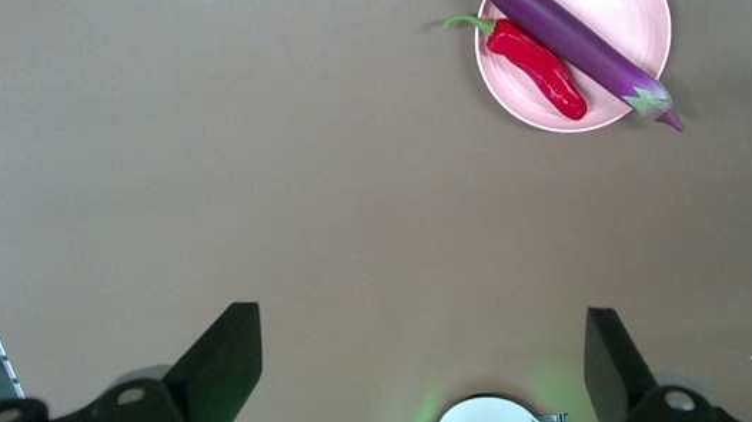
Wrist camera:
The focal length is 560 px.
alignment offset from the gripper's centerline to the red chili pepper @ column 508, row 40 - right 2.4 inches and up 4.7 inches
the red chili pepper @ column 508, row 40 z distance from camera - 21.9 inches
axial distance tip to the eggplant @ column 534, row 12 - 15.1 inches
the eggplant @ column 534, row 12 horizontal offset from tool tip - right 3.3 inches
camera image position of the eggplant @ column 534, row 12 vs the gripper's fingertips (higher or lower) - higher
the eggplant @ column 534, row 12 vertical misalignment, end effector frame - up 5.7 inches
